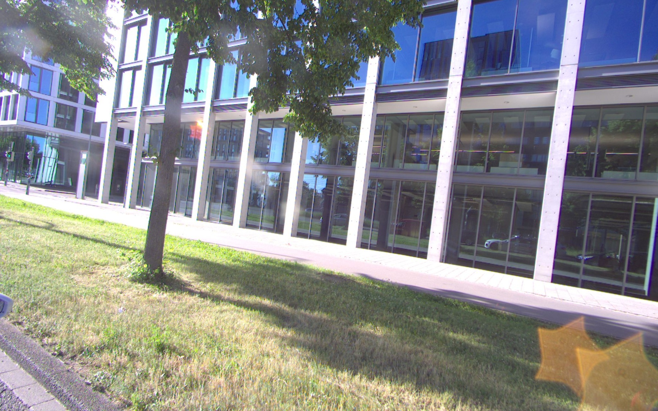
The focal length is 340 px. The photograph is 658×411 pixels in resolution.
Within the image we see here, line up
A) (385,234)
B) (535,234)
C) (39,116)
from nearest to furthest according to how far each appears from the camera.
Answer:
1. (535,234)
2. (385,234)
3. (39,116)

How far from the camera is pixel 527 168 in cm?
1401

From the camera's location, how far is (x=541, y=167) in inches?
537

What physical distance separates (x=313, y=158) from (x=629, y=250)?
2530 cm

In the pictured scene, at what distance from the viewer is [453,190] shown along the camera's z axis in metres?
15.3

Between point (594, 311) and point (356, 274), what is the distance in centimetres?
568

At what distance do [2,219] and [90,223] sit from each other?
3.29 m

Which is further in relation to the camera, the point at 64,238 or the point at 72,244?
the point at 64,238

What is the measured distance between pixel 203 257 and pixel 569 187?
43.5 ft

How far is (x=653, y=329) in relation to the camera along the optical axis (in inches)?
272

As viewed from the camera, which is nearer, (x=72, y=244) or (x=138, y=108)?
(x=72, y=244)

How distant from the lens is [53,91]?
3997 centimetres

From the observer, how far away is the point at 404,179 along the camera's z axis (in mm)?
16199

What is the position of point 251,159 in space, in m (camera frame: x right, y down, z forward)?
(-4.57, -3.08, 19.49)

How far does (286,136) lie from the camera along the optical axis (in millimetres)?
20349

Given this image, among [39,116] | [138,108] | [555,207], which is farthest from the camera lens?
[39,116]

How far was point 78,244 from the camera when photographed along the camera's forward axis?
7705mm

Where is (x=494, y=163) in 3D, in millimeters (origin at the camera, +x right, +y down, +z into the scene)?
(11090, -3344, 22944)

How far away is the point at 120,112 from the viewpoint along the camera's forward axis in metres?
26.9

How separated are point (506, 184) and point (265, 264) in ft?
35.1

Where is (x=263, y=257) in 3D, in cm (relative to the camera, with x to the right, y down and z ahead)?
(-201, 124, 1017)

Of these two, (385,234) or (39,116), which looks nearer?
(385,234)

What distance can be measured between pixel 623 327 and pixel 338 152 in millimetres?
13983
